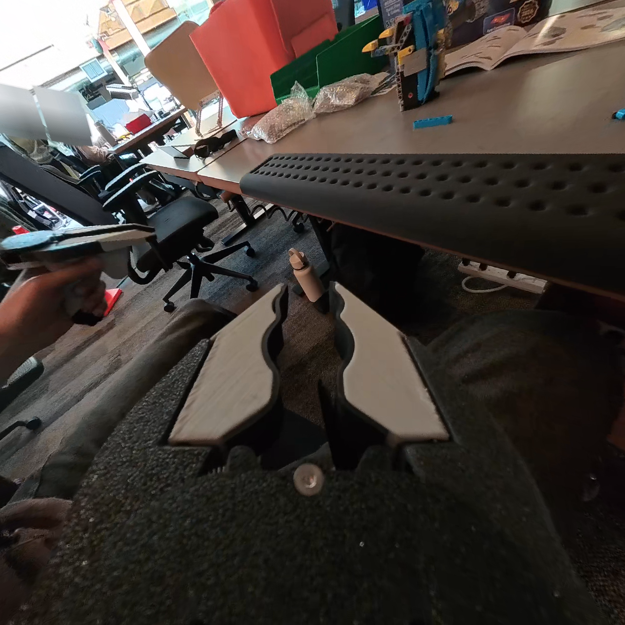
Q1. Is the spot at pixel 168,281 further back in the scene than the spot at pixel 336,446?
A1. yes

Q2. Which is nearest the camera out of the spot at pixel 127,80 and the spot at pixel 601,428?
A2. spot at pixel 601,428

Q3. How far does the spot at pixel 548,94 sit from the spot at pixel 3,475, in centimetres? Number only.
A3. 230.9

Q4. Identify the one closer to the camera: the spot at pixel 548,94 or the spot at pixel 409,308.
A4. spot at pixel 548,94

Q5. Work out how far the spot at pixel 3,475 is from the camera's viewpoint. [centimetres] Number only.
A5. 129.2

